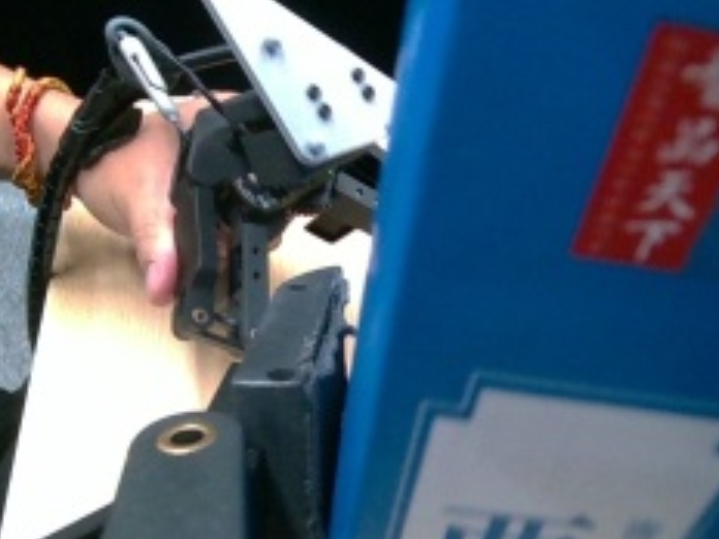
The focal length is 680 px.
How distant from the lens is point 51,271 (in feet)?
1.14

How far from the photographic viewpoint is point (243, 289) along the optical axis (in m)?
0.26

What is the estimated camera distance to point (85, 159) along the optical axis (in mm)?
309

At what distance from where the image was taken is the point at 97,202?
1.031 feet

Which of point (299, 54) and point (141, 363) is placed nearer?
point (299, 54)

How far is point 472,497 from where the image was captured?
58mm

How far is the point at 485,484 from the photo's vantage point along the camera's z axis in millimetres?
57

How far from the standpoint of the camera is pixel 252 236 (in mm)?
266

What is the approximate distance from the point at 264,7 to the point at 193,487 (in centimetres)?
19.5

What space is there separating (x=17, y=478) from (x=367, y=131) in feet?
0.60

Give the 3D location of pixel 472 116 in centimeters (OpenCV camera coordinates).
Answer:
(0.7, -0.9, 3.9)

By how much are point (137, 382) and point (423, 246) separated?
11.02 inches

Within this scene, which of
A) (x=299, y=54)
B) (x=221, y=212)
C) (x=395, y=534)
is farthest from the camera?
(x=221, y=212)

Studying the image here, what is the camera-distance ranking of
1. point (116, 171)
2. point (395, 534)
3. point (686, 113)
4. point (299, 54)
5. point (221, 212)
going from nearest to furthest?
point (686, 113)
point (395, 534)
point (299, 54)
point (221, 212)
point (116, 171)

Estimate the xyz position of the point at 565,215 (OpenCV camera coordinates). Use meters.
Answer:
(0.013, -0.003, 0.041)

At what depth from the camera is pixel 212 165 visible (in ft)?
0.85

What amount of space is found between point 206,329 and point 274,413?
189 millimetres

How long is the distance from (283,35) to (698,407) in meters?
0.21

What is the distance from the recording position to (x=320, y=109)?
9.32 inches

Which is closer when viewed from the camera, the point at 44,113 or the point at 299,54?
the point at 299,54

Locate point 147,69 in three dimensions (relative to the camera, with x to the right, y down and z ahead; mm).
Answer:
(-82, -78, 269)

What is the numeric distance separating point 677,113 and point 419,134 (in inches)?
0.58

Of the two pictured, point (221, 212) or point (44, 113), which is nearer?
point (221, 212)
